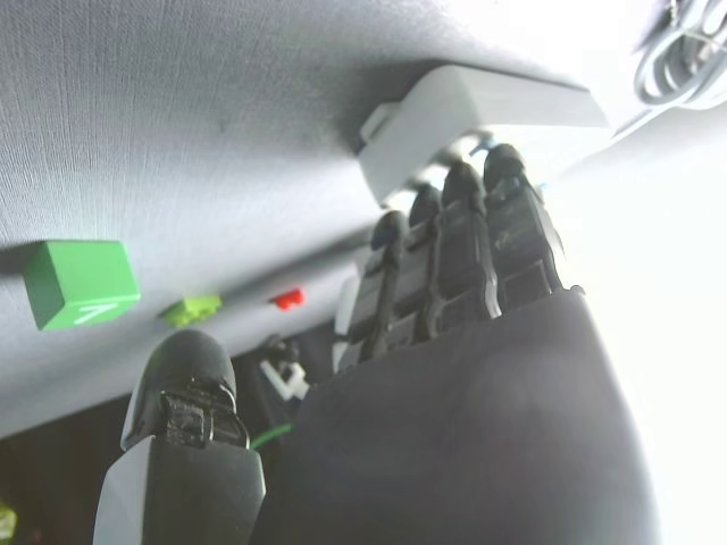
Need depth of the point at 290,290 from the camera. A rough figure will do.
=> approx. 41 centimeters
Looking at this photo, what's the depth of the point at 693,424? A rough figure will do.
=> approx. 62 centimeters
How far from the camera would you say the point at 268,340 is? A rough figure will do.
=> approx. 72 centimeters
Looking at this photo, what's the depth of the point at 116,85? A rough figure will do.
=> approx. 9 centimeters
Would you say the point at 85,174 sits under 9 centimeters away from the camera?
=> no
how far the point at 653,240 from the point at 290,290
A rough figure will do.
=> approx. 58 centimeters
